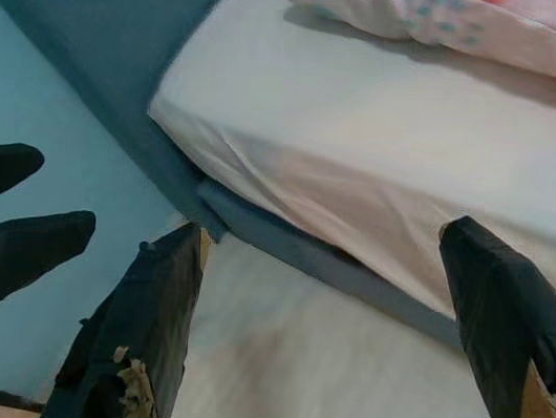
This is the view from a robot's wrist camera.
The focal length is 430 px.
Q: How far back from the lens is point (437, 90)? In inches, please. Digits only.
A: 15.2
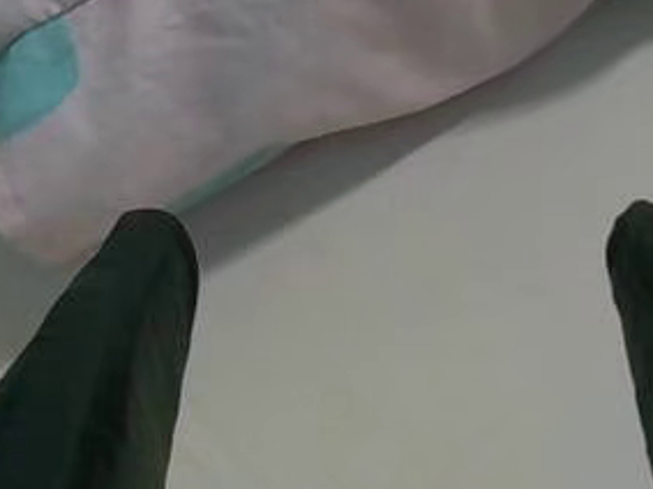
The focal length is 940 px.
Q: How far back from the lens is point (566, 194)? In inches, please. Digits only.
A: 9.6
